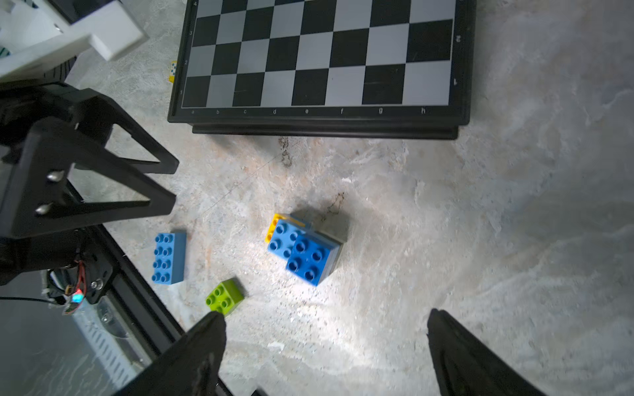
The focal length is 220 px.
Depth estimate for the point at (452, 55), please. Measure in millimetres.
204 mm.

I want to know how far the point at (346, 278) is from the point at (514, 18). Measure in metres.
0.309 m.

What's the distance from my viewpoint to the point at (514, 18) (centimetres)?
22.7 cm.

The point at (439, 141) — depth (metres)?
0.239 m.

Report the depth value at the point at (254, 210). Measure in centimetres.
29.2 cm.

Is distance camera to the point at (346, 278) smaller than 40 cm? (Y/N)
Y.

